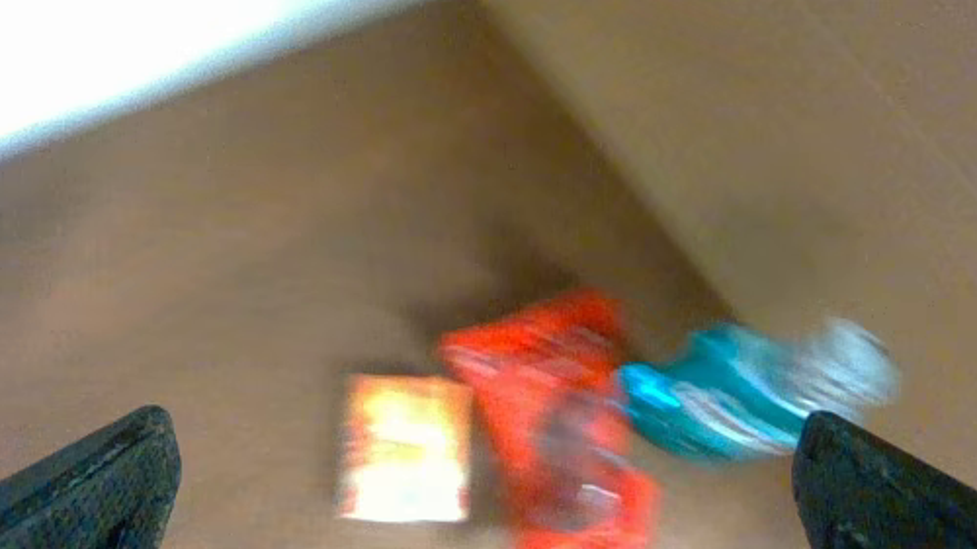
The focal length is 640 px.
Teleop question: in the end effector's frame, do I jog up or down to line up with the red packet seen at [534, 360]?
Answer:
Down.
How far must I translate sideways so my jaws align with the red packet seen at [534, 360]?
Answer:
3.0cm to the right.
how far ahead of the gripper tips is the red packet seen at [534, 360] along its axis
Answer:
Roughly 25.1cm.
